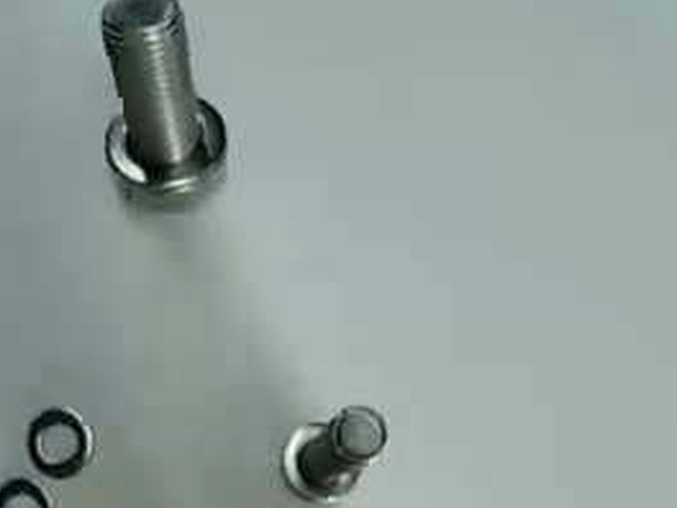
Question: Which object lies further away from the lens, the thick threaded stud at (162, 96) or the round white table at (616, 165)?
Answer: The round white table

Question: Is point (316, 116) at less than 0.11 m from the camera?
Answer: No

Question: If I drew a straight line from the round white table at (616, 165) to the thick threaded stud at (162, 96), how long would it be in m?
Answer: 0.174 m

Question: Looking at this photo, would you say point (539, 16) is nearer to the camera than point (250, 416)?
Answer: No

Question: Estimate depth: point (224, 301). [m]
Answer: 0.149 m

